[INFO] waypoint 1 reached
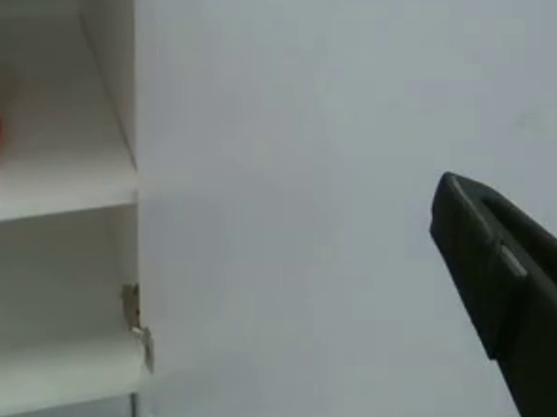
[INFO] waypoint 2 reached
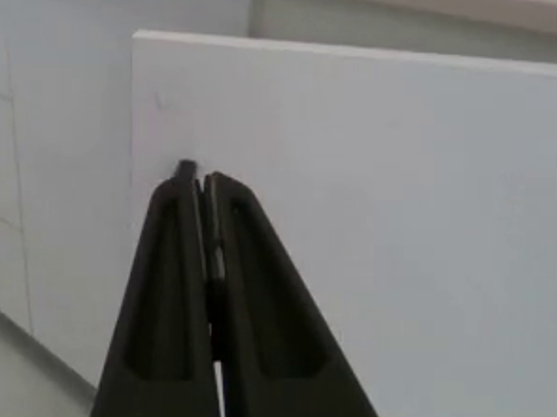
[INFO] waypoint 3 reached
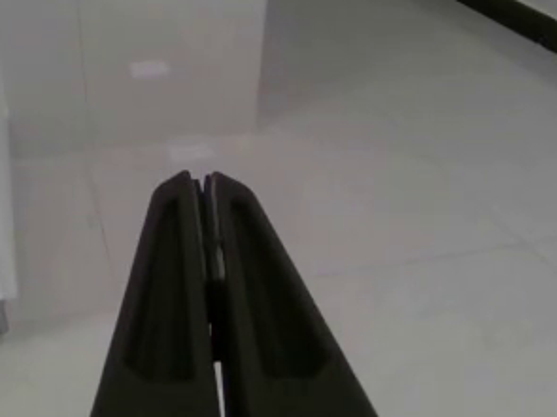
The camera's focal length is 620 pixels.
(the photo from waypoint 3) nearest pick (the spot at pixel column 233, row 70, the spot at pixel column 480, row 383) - The spot at pixel column 480, row 383
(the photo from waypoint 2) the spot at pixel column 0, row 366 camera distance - 41 inches
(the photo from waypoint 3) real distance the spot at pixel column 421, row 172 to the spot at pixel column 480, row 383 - 20 inches
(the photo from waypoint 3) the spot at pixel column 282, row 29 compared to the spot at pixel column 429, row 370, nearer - The spot at pixel column 429, row 370
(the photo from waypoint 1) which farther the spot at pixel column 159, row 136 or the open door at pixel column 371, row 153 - The spot at pixel column 159, row 136
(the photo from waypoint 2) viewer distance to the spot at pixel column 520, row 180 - 17 inches
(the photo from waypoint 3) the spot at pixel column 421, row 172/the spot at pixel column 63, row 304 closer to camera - The spot at pixel column 63, row 304
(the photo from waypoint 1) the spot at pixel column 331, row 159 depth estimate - 11 inches
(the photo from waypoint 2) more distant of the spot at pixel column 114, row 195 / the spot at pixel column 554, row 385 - The spot at pixel column 114, row 195
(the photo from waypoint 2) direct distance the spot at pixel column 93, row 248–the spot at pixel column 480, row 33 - 23 inches
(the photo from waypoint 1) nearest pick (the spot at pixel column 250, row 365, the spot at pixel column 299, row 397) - The spot at pixel column 299, row 397
